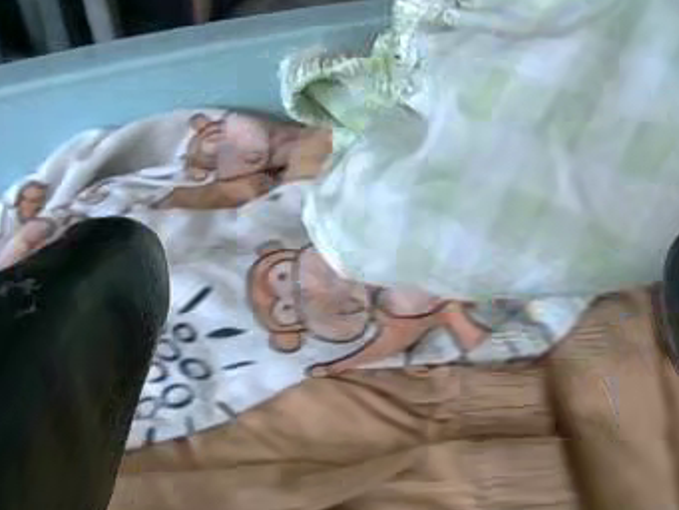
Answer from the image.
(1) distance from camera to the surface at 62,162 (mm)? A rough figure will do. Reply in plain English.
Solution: As far as I can tell, the surface at 62,162 is 374 millimetres from the camera.
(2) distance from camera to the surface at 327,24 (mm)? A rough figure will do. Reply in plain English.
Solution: As far as I can tell, the surface at 327,24 is 382 millimetres from the camera.
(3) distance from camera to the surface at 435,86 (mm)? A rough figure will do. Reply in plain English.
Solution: As far as I can tell, the surface at 435,86 is 238 millimetres from the camera.
